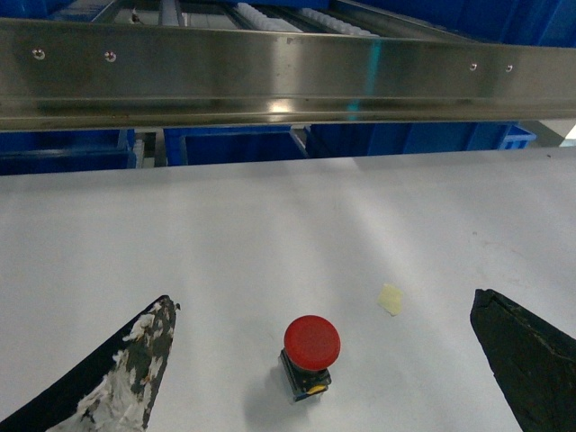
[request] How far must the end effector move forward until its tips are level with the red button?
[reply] 9.6 cm
